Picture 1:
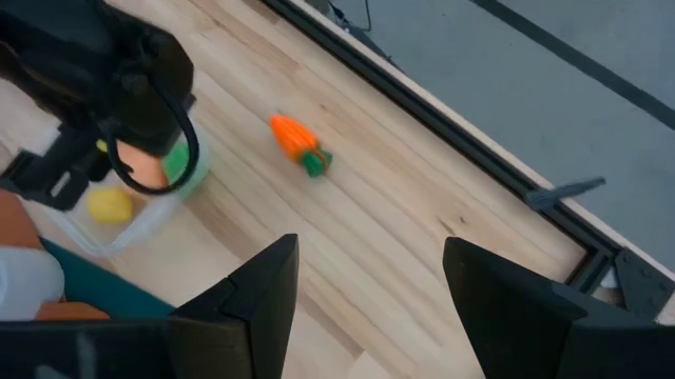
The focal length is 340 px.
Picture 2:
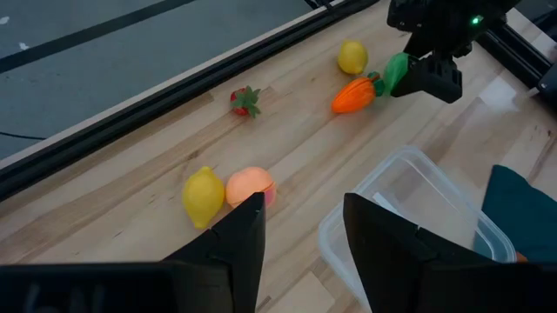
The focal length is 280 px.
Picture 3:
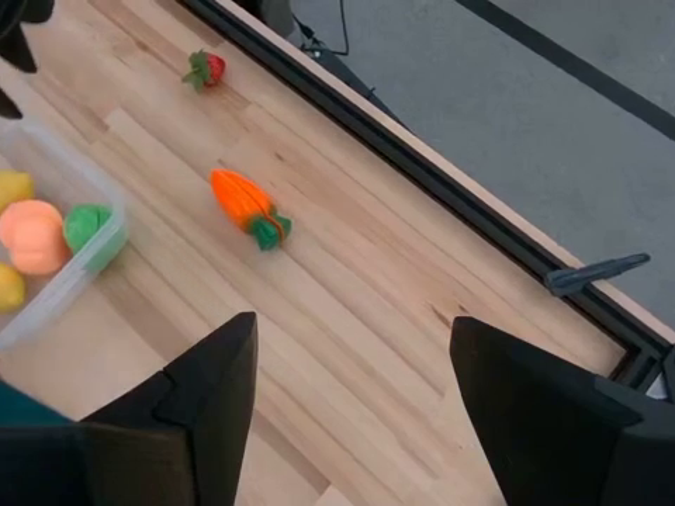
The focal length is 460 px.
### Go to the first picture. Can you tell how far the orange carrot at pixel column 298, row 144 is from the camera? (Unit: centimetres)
40.0 centimetres.

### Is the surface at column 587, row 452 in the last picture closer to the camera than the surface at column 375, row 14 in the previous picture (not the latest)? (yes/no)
Yes.

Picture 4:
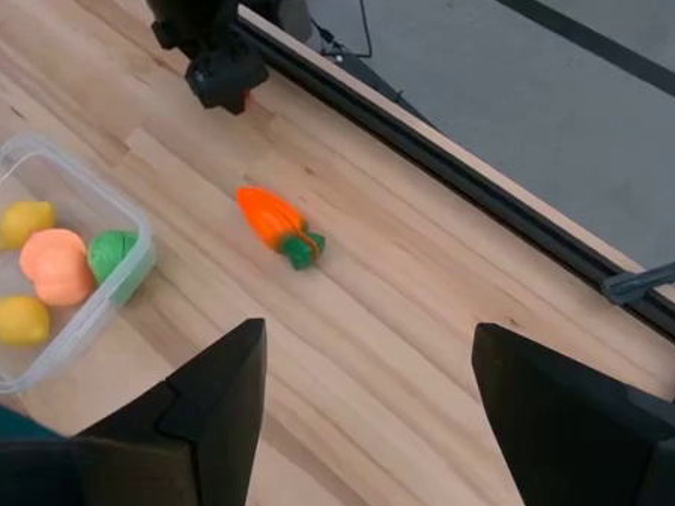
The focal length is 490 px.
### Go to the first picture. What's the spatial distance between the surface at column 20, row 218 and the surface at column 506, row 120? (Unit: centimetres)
139.4 centimetres.

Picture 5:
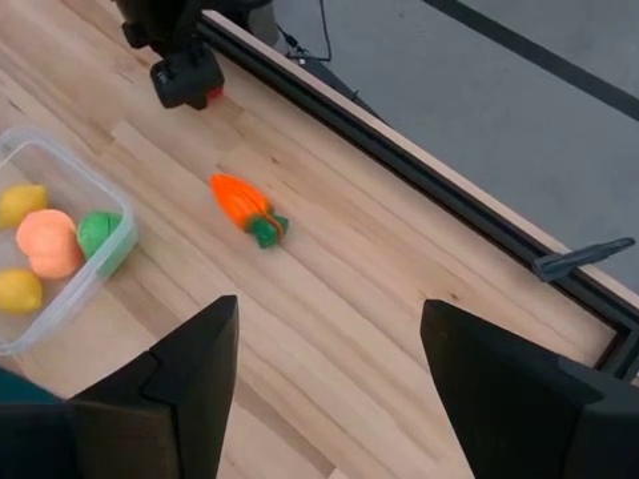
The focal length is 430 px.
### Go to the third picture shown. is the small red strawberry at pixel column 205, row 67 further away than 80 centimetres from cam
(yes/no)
No.

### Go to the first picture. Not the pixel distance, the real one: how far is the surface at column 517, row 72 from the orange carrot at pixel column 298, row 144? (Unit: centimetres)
128.6 centimetres.

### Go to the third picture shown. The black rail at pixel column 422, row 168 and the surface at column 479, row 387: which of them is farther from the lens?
The black rail at pixel column 422, row 168.

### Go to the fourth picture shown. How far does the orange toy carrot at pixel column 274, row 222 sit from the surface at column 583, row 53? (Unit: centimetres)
139.6 centimetres.

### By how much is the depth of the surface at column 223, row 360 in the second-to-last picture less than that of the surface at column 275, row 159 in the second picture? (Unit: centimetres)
27.0 centimetres.

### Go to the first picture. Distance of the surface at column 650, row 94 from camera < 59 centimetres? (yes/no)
No.

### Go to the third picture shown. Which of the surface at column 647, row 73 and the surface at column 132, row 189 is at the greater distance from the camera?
The surface at column 647, row 73.

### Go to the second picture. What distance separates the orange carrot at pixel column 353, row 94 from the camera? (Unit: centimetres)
38.1 centimetres.

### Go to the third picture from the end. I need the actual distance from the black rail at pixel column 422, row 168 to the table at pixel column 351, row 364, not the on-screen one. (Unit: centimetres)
19.3 centimetres.

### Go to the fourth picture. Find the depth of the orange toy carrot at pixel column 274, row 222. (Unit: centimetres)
40.8 centimetres.

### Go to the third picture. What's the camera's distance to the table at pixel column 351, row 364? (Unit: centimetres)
39.4 centimetres.

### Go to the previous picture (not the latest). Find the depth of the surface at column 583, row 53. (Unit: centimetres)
144.1 centimetres.

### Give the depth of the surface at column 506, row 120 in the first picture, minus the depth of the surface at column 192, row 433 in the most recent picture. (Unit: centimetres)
123.2 centimetres.

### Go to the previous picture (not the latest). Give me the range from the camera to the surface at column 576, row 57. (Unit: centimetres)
143.7 centimetres.

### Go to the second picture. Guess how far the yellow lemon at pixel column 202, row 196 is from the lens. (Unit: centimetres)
27.9 centimetres.

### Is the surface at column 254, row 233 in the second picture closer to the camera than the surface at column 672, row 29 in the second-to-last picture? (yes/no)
Yes.

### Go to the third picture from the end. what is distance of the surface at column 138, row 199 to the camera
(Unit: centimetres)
43.5 centimetres.

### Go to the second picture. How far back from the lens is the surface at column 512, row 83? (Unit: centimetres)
51.6 centimetres.

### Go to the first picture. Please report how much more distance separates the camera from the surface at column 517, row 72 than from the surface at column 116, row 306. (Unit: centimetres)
95.5 centimetres.

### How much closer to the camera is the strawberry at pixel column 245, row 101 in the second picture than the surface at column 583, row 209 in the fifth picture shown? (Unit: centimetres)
96.1 centimetres.

